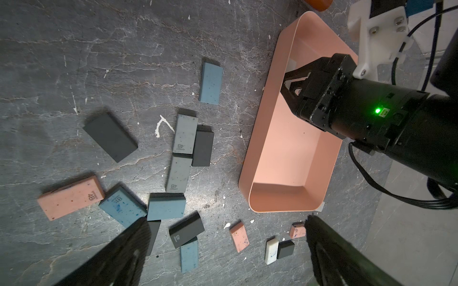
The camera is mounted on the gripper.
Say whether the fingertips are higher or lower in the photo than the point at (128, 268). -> Higher
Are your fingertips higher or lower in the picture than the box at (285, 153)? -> Lower
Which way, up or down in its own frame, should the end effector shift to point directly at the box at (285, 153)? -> Down
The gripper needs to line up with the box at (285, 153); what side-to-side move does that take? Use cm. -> Right by 10 cm
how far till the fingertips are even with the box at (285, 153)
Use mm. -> Roughly 183 mm
